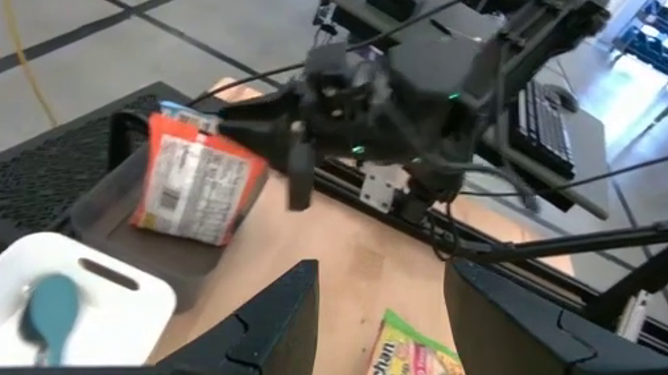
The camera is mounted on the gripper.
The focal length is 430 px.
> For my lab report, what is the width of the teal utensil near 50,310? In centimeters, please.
4.2 cm
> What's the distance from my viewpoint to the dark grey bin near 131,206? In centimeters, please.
Approximately 49.5 cm.
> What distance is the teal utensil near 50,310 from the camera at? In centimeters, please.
36.9 cm, roughly.
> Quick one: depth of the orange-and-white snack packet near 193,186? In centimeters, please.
Around 44.6 cm.
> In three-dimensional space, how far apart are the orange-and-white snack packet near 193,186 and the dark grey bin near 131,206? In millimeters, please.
That's roughly 104 mm.
